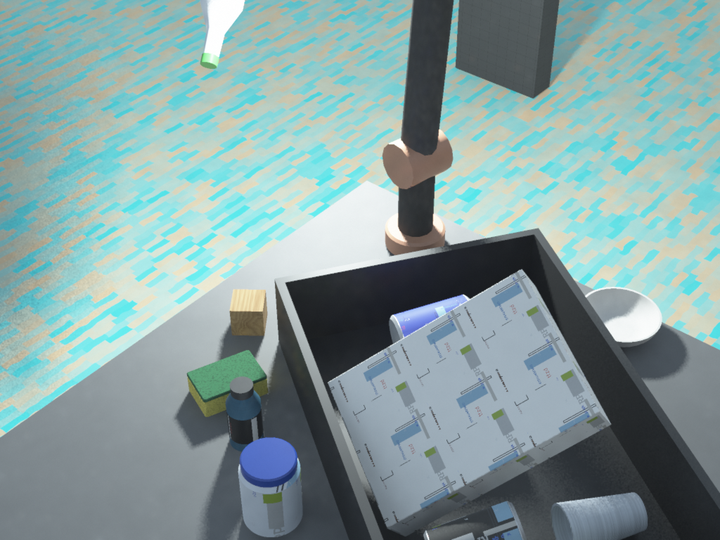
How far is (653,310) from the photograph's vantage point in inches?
66.65

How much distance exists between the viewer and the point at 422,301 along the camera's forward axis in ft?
5.580

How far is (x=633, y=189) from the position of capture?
2999 millimetres

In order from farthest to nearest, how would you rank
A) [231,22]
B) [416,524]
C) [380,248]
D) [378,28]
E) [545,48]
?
[378,28] → [545,48] → [231,22] → [380,248] → [416,524]

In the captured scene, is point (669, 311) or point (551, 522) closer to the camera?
point (551, 522)

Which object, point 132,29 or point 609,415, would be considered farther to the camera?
point 132,29

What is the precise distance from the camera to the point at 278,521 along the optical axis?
1.388 m

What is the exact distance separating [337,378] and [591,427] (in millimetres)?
327

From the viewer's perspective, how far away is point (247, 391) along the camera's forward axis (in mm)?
1462

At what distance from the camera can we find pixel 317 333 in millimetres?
1679

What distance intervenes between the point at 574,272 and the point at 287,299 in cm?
131.9

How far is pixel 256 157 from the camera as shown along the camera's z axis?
122.89 inches

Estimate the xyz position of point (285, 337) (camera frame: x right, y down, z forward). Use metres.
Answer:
(-0.104, 0.095, 1.607)

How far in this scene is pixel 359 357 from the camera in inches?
65.03

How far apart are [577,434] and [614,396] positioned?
0.635 feet

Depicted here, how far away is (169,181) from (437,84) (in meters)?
1.530

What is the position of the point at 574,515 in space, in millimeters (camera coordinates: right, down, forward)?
(253, 289, 1352)
